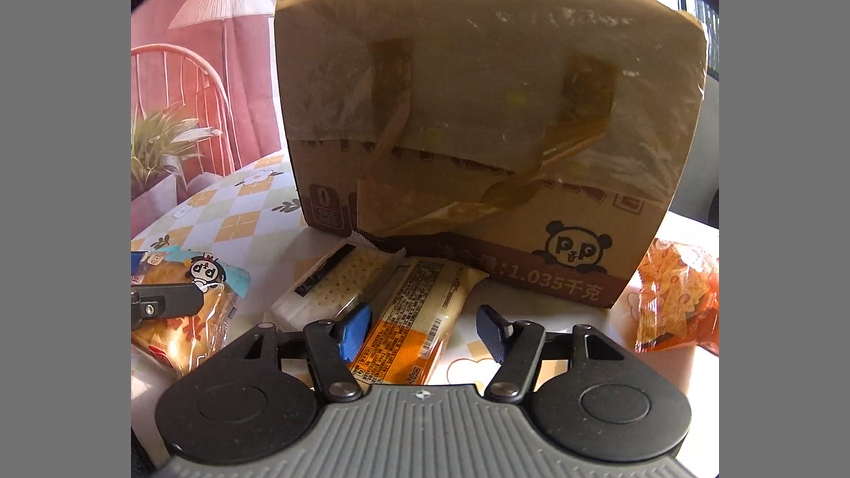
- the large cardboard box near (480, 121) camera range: 137 mm
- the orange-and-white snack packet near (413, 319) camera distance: 144 mm
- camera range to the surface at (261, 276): 207 mm
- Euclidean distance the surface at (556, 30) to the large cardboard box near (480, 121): 68 mm
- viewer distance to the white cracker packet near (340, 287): 175 mm
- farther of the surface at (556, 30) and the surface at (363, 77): the surface at (363, 77)
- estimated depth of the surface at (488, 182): 153 mm
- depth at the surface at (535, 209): 156 mm
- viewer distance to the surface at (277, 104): 479 mm
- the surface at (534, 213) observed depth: 158 mm
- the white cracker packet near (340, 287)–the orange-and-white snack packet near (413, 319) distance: 60 mm
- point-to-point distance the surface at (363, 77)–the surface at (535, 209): 135 mm
